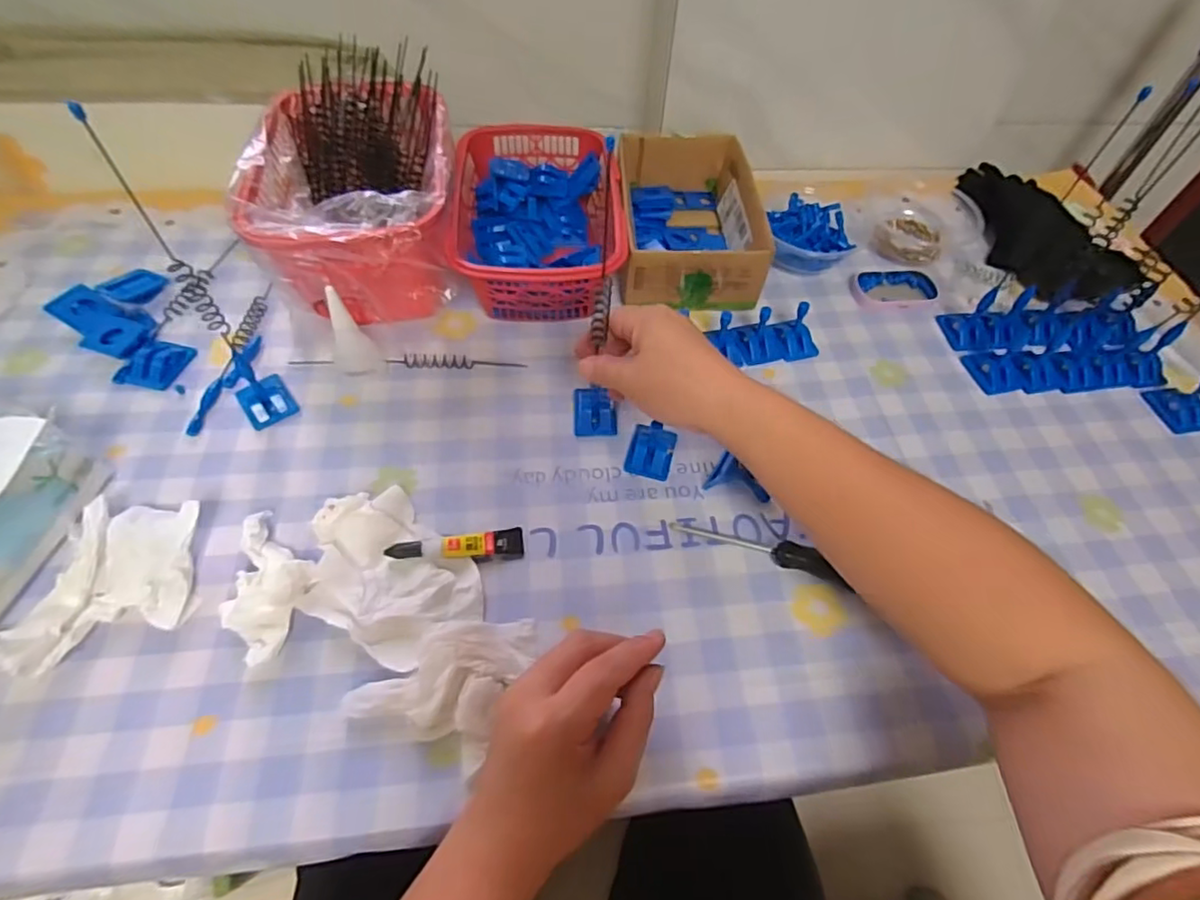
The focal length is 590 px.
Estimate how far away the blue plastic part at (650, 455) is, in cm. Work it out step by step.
Opposite edges: (657, 421), (644, 478)
Physical span: about 4.4 cm
Apparent span = sqrt((657 - 644)^2 + (478 - 421)^2) = 58 px
Depth = focal length * physical span / apparent span = 590 * 4.4 / 58 = 44.8 cm
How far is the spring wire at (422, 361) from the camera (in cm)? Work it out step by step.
Opposite edges: (288, 363), (522, 363)
Physical span: about 19.5 cm
Apparent span = 522 - 288 = 234 px
Depth = focal length * physical span / apparent span = 590 * 19.5 / 234 = 49.2 cm
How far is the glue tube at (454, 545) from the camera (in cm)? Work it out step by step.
Opposite edges: (385, 556), (523, 538)
Physical span: about 9.4 cm
Apparent span = sqrt((523 - 385)^2 + (556 - 538)^2) = 139 px
Depth = focal length * physical span / apparent span = 590 * 9.4 / 139 = 39.9 cm
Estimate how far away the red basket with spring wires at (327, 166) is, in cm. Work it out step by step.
Opposite edges: (354, 42), (356, 323)
Physical span: about 25.0 cm
Apparent span = sqrt((356 - 354)^2 + (323 - 42)^2) = 281 px
Depth = focal length * physical span / apparent span = 590 * 25.0 / 281 = 52.5 cm
